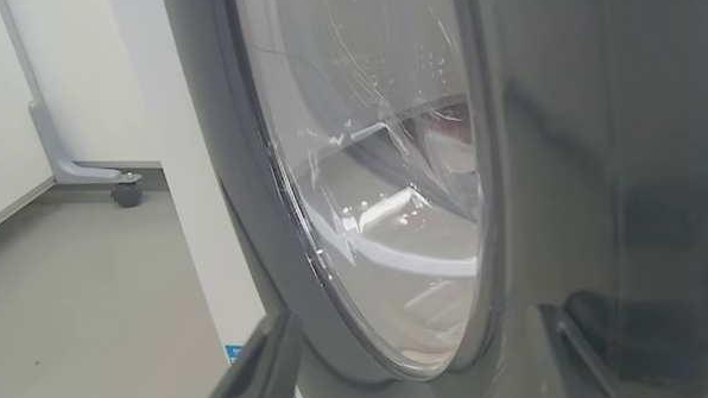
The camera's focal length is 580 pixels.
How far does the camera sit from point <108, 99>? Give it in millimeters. Close to 1250 mm.
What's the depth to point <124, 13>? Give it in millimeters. Depth: 482 mm.
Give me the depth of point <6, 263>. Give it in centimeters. The camera is 113 cm from point <6, 263>.
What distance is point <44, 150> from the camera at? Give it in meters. Somewhere near 1.30 m.
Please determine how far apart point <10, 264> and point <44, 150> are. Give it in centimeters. They're about 28 cm apart.
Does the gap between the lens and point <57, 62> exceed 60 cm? Yep.
